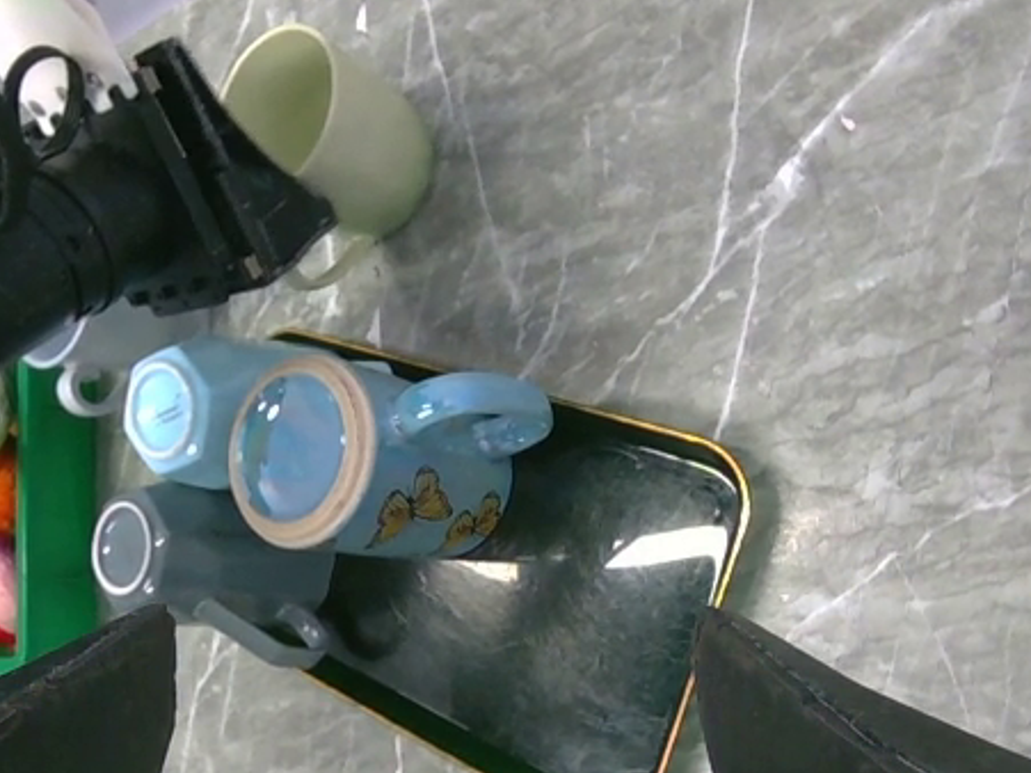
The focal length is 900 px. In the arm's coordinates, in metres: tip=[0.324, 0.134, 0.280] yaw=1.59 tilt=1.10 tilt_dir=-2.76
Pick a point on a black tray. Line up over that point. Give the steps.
Black tray: at (531, 655)
Where the gripper would land: (836, 626)
Gap right in the image ≈ -0.142 m
Gap up in the image ≈ -0.014 m
Image right, in the arm's axes = (cos(yaw), sin(yaw)) = (cos(1.59), sin(1.59)) = (-0.019, 1.000)
Image up, in the arm's axes = (-sin(yaw), cos(yaw)) = (-1.000, -0.019)
Move = gap right × image right + gap up × image up = -0.142 × (-0.019, 1.000) + (-0.014) × (-1.000, -0.019) = (0.017, -0.142) m
New position = tip + move = (0.324, 0.134) + (0.017, -0.142) = (0.341, -0.008) m
Distance to move = √(0.017² + (-0.142)²) = 0.143 m
Lined up to begin with (within 0.02 m)? 0.143 ≥ 0.02, so no
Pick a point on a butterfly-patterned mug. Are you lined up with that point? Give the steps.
Butterfly-patterned mug: at (360, 460)
Where the gripper would land: (836, 626)
Gap right in the image ≈ -0.152 m
Gap up in the image ≈ 0.066 m
Image right, in the arm's axes = (cos(yaw), sin(yaw)) = (cos(1.59), sin(1.59)) = (-0.019, 1.000)
Image up, in the arm's axes = (-sin(yaw), cos(yaw)) = (-1.000, -0.019)
Move = gap right × image right + gap up × image up = -0.152 × (-0.019, 1.000) + 0.066 × (-1.000, -0.019) = (-0.063, -0.153) m
New position = tip + move = (0.324, 0.134) + (-0.063, -0.153) = (0.261, -0.019) m
Distance to move = √((-0.063)² + (-0.153)²) = 0.165 m
Lined up (within 0.02 m)? 0.165 ≥ 0.02, so no
